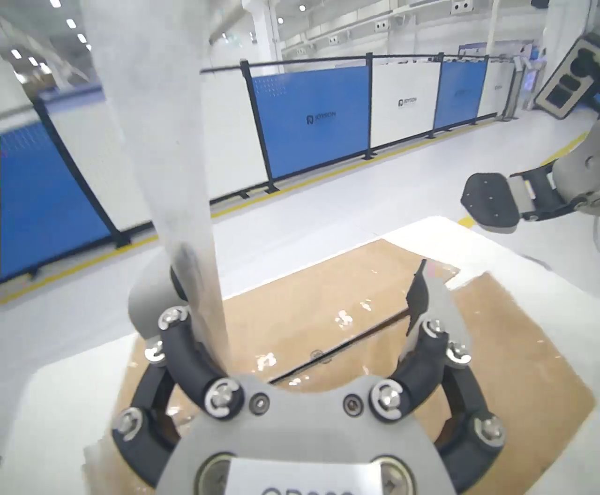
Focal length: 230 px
[request] Where along the depth axis is point (125, 228), counting from the camera?
[reply] 1.91 m.
[request] How far is point (425, 341) from where the picture was taken?
[reply] 0.08 m.
[request] How far away does point (243, 138) sit from the point where this was shot?
[reply] 2.12 m.
[request] At what distance from the camera does point (297, 94) appear?
[reply] 2.16 m.
[request] In this picture, how far from the camera is point (440, 239)?
[reply] 0.53 m.
[request] From the camera, how far is point (400, 72)?
[reply] 2.58 m.
[request] Give the depth of point (308, 261) relative to the camera.
[reply] 1.50 m.
[request] Point (308, 261) from point (297, 94), distance?
[reply] 1.74 m.
